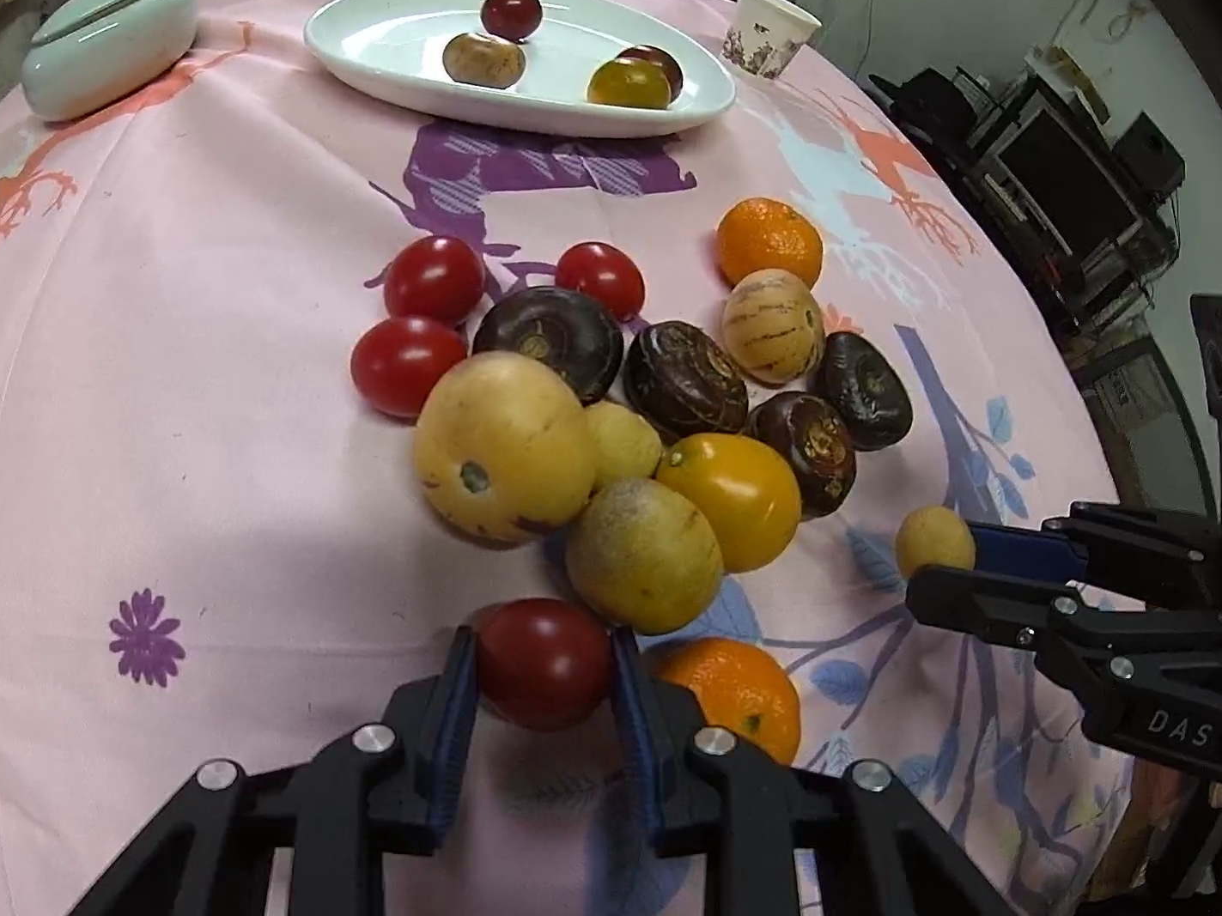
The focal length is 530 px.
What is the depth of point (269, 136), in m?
0.17
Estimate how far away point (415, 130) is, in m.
0.19
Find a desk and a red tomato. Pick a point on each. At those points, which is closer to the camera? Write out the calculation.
Desk: pixel (155, 348), depth: about 13.6 cm
Red tomato: pixel (544, 662), depth: about 10.7 cm
Compare the depths: 10.7 < 13.6
Answer: red tomato
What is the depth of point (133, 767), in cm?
9.6
